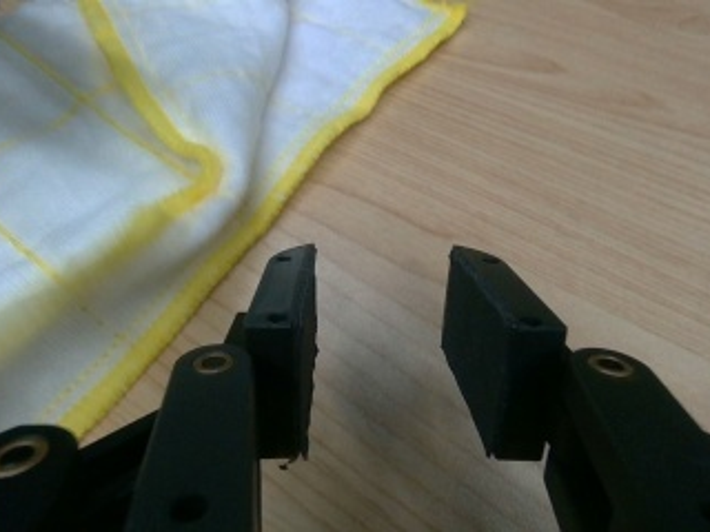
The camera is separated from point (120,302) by 4.9 in.
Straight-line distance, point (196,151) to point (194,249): 1.3 in.
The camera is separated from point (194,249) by 5.2 in.
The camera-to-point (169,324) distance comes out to 4.9 in.
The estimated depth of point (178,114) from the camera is 6.1 in.
